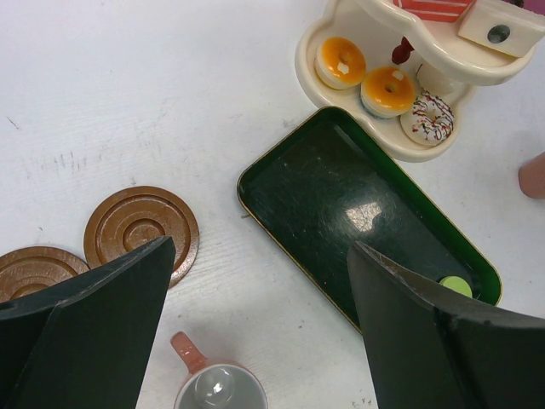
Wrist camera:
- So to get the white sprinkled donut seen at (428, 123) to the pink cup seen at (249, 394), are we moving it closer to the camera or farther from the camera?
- Closer.
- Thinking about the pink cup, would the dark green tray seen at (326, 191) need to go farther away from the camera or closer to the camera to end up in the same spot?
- Closer.
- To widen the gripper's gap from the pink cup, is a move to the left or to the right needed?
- Right.
